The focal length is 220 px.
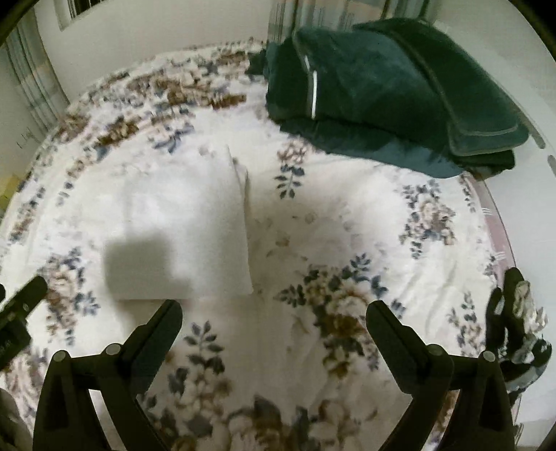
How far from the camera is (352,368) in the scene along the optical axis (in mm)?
274

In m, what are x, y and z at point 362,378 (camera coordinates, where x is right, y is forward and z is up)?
(0.133, 0.267, -0.234)

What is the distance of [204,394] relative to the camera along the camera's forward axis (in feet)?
0.775

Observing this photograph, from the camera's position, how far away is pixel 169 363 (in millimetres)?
252

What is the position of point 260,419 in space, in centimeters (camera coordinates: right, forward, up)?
(-2.2, 22.6, -27.4)

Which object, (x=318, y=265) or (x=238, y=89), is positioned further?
(x=238, y=89)

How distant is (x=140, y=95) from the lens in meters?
0.538

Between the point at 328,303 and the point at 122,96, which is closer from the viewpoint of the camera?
the point at 328,303

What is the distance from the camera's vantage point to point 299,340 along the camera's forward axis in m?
0.287

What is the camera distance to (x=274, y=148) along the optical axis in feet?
1.464

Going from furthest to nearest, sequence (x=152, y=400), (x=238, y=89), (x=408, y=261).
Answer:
1. (x=238, y=89)
2. (x=408, y=261)
3. (x=152, y=400)

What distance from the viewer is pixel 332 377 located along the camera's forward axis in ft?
0.869

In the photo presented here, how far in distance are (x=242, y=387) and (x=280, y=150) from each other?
43.1cm

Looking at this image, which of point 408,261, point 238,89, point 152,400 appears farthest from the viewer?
point 238,89

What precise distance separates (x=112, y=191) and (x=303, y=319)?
452mm

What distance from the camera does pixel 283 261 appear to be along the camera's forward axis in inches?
13.38

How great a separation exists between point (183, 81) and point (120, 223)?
0.535 m

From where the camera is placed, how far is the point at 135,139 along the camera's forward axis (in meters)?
0.447

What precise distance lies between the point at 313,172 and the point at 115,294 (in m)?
0.429

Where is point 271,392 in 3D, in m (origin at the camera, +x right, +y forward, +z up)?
(-0.007, 0.248, -0.233)

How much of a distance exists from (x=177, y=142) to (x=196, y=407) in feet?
1.687
